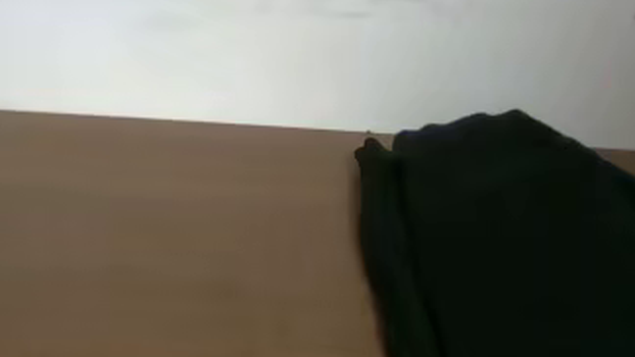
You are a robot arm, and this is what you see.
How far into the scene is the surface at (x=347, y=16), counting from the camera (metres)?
0.592 m
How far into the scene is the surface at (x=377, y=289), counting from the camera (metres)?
0.416 m
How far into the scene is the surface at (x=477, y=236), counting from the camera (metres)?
0.459 m
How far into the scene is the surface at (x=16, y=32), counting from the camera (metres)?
0.571 m
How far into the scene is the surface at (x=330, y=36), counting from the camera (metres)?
0.600 m
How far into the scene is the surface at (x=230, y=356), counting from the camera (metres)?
0.346 m
